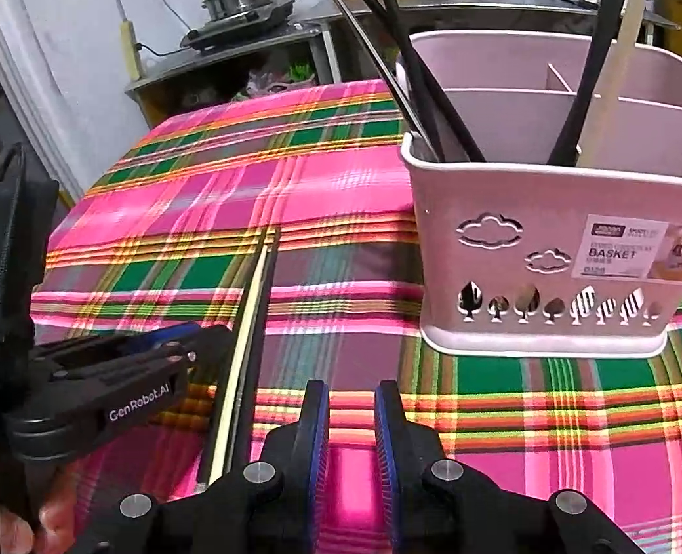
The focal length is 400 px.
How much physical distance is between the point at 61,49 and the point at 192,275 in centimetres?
121.6

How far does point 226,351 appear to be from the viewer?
0.779ft

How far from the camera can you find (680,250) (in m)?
0.126

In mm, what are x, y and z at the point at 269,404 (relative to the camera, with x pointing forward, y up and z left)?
(207, -68, 38)

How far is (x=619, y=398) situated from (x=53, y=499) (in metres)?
0.273

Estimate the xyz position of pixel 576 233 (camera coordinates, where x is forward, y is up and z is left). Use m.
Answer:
(0.139, 0.018, -0.092)

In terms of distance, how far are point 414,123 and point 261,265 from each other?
0.167 meters

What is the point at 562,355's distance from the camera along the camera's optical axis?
0.187 m

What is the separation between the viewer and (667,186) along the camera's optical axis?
109 mm

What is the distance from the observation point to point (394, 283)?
0.816ft

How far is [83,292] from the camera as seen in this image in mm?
323

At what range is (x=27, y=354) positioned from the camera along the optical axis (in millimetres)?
113

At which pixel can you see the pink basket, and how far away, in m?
[566, 246], 0.144 m

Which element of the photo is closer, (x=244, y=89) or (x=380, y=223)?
(x=380, y=223)

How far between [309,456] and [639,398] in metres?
0.175

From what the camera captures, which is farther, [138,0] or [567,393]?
[138,0]

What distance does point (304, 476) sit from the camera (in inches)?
3.16

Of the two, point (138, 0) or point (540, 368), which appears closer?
point (540, 368)
